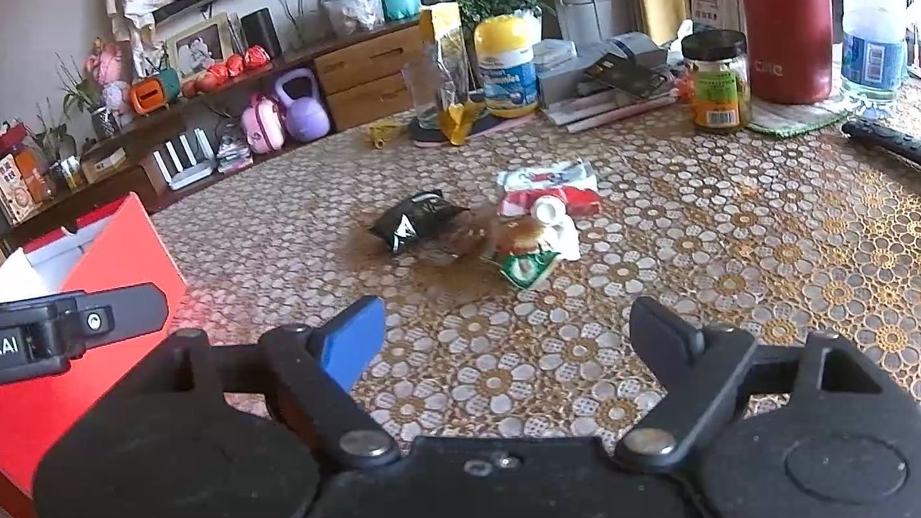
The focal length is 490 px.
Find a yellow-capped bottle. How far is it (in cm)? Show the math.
Location: (503, 40)
Edges: (499, 16), (516, 116)
Size in the image = √((516 − 499)² + (116 − 16)²) = 101 px
Physical size ≈ 10.7 cm
Depth = focal length × physical size / size in the image = 490 × 10.7 / 101 = 51.9 cm
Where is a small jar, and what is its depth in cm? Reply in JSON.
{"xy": [715, 54], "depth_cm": 36.6}
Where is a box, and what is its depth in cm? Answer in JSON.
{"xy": [117, 248], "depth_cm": 26.9}
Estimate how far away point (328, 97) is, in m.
1.516
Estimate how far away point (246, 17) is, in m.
1.544
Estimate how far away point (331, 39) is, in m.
1.562
